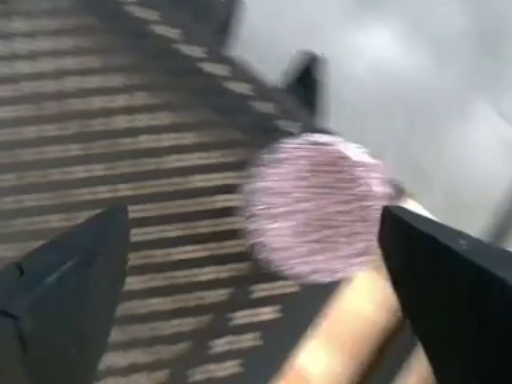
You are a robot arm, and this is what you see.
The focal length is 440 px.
[request] How far from the tips of my gripper is the mauve patterned holder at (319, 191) in centimetres? A rough figure will do. Return JSON.
[reply] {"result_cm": 8}
